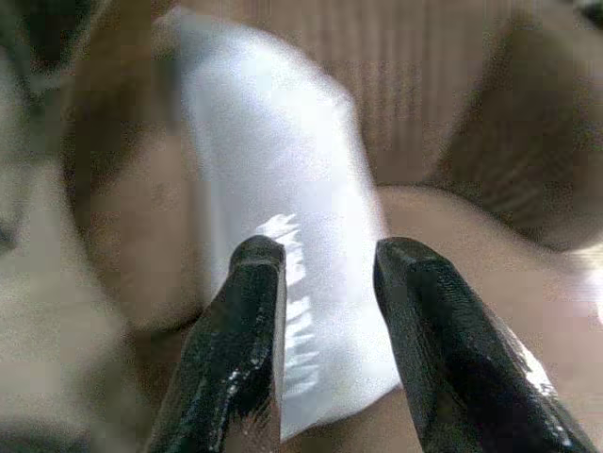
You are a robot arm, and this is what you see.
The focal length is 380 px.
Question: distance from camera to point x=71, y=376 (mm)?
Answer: about 816 mm

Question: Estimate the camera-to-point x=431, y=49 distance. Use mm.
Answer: about 620 mm

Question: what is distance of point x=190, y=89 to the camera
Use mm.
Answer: about 409 mm

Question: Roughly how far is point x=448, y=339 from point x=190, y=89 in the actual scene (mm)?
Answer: about 409 mm

